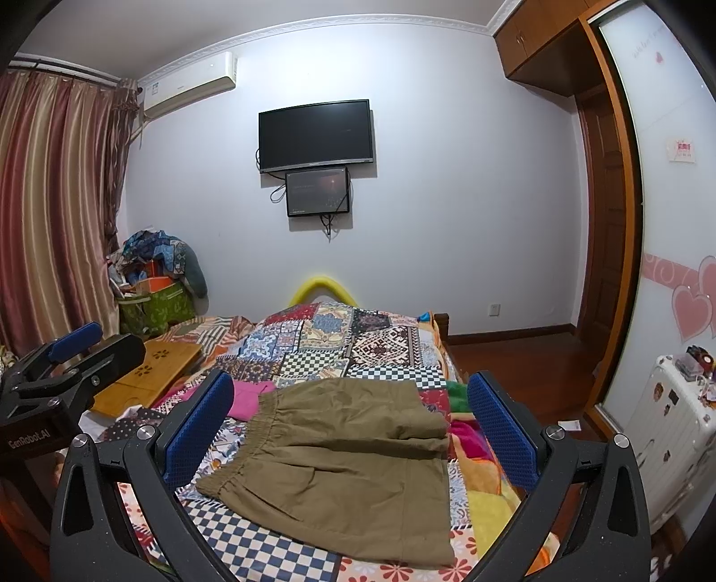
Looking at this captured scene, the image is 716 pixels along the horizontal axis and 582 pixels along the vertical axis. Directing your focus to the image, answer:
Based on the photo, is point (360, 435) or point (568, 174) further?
point (568, 174)

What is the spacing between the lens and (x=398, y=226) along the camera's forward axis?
5.655 feet

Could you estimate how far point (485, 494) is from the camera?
0.318 metres

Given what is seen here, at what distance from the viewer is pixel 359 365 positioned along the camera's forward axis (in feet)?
2.449

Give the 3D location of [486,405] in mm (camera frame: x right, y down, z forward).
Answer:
(53, 42, 92)

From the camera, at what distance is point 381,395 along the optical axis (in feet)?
1.918

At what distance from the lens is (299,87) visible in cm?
146.6

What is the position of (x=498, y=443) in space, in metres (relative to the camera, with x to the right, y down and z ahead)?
(0.054, 0.053, 0.080)

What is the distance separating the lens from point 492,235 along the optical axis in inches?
67.03

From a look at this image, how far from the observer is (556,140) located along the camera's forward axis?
56.69 inches

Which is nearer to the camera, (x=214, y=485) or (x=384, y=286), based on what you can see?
(x=214, y=485)

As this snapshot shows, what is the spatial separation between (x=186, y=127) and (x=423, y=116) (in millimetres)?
1744

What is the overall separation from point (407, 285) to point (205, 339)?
1.286m

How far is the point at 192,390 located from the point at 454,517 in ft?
2.334

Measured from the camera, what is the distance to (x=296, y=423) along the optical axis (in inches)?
19.68

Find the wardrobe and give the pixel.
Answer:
(671, 224)

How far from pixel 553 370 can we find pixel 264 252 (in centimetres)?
212.0

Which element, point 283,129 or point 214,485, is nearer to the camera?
point 214,485
